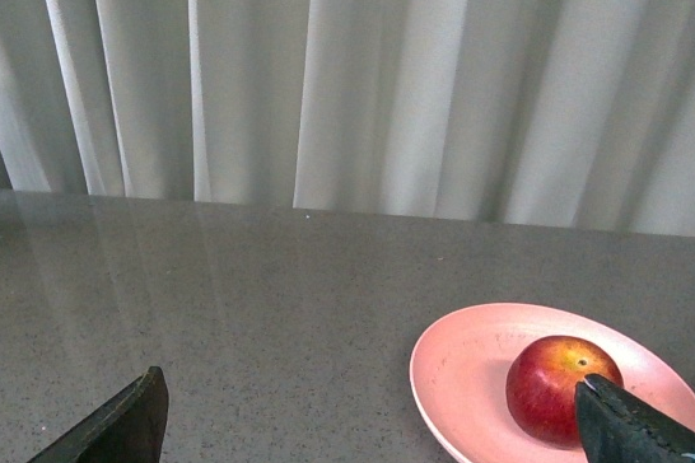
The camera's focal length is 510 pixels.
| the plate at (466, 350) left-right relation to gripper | Right |
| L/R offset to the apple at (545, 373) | Right: 6 in |
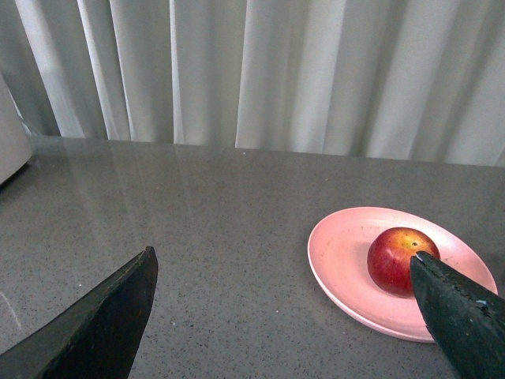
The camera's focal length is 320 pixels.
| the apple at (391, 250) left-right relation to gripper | Right |
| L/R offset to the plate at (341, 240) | Right: 5 in |
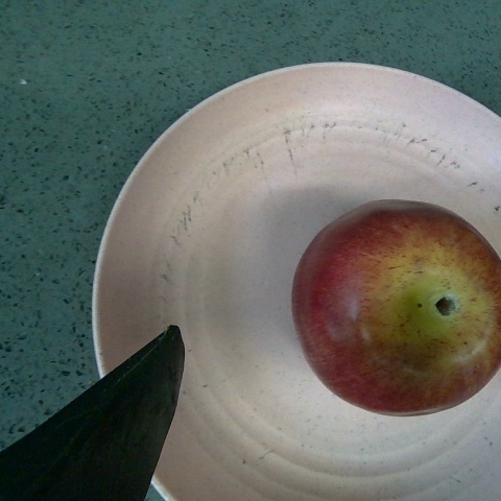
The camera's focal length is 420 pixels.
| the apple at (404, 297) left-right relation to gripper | Right |
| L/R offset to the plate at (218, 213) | Left: 2 in |
